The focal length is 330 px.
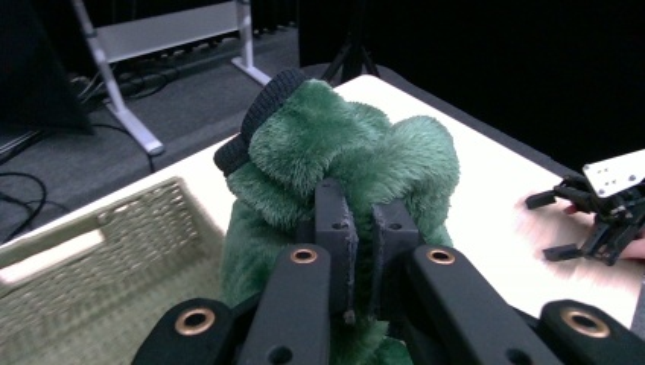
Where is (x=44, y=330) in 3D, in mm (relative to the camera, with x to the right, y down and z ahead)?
(-284, 151, 335)

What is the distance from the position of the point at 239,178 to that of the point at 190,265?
304 mm

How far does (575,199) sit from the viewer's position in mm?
484

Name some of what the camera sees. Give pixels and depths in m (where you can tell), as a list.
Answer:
- green garment [358,160]: 0.114 m
- basket [98,259]: 0.342 m
- dark ribbed cuff [253,128]

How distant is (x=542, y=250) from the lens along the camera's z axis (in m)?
0.475

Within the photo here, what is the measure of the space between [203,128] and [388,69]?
1047mm

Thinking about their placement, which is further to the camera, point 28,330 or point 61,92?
point 61,92

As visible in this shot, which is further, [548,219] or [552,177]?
[552,177]

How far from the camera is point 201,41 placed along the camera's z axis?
2093mm

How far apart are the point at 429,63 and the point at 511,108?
1.457 feet

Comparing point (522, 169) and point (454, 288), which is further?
point (522, 169)

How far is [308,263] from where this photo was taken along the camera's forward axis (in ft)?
0.228

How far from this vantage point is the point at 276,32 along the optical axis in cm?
240.9

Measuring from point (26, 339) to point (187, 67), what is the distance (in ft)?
6.267

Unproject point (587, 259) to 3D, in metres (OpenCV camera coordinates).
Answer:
(0.378, 0.109, 0.467)

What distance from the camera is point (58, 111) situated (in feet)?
4.161

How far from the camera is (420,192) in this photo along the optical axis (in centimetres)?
10.5

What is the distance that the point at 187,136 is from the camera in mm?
1563
